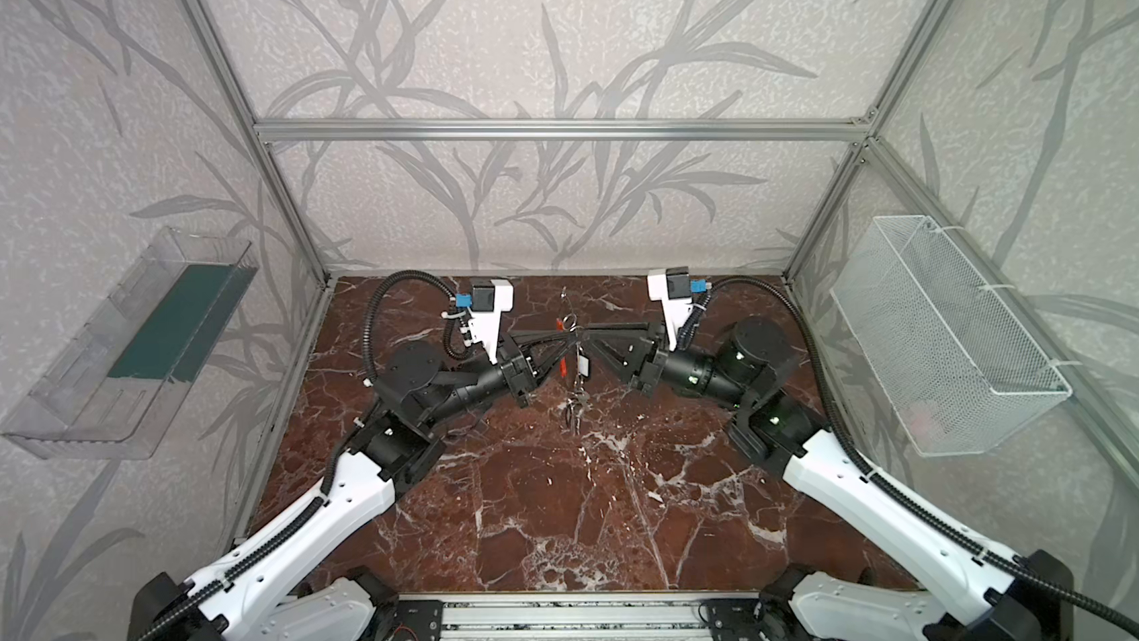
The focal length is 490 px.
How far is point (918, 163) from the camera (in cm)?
88.7
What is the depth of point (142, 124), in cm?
72.5
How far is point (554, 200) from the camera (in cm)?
112.7
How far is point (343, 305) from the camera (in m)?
1.184
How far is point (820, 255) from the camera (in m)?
1.186
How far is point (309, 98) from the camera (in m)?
0.940
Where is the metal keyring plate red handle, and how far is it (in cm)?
(570, 327), 61.2 cm
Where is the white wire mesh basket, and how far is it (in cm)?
(962, 374), 64.1 cm
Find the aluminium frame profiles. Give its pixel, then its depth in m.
(1024, 321), 0.662 m
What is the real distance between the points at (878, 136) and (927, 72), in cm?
13.4
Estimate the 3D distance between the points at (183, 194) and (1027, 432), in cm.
131.5
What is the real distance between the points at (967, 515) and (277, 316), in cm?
133.3
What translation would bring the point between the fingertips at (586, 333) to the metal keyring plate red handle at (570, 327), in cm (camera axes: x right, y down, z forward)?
-2.0, -0.8, -1.2
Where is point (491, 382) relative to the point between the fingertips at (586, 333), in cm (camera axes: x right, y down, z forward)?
-11.5, 5.4, -5.3
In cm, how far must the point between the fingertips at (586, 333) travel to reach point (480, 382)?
15.0
